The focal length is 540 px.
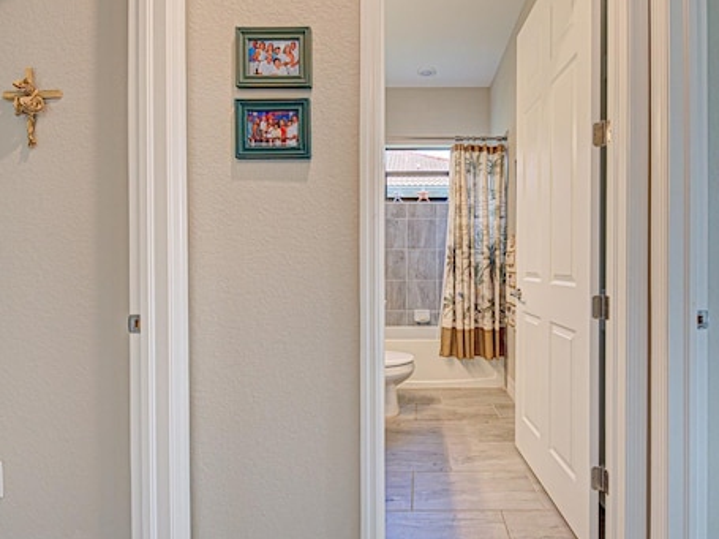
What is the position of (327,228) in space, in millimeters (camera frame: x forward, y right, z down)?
(1675, -91, -126)

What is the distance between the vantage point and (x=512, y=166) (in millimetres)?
3851

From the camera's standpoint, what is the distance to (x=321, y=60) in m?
1.67

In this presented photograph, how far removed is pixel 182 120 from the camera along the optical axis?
1.66 meters

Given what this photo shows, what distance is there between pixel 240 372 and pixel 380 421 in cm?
45

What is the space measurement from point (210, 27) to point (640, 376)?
65.6 inches

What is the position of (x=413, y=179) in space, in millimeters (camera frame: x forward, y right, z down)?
(5144, 525, -861)

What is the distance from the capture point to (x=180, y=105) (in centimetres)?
166

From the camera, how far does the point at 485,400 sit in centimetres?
393

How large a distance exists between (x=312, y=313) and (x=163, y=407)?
50 cm

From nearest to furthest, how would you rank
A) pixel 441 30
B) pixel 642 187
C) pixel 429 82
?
pixel 642 187, pixel 441 30, pixel 429 82

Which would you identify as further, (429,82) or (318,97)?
(429,82)

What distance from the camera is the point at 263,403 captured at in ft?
5.57

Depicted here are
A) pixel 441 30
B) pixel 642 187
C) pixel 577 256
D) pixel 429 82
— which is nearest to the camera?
pixel 642 187

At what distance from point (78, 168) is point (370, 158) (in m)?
0.89

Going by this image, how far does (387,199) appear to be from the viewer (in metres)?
5.11

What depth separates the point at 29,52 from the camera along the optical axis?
5.81 ft

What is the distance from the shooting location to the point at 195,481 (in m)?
1.71

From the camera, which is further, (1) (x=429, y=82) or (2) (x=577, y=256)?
(1) (x=429, y=82)

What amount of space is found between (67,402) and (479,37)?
3.49 metres

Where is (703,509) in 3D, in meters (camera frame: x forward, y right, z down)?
(1.44, 0.98, 0.68)

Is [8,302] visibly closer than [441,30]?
Yes

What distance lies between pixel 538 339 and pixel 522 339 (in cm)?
30
